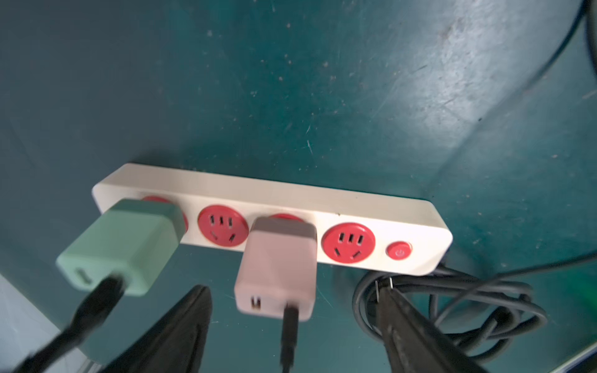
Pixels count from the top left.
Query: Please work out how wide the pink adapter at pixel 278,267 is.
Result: 42 millimeters
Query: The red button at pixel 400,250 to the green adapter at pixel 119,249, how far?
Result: 166 millimeters
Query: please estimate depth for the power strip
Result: 143 millimeters
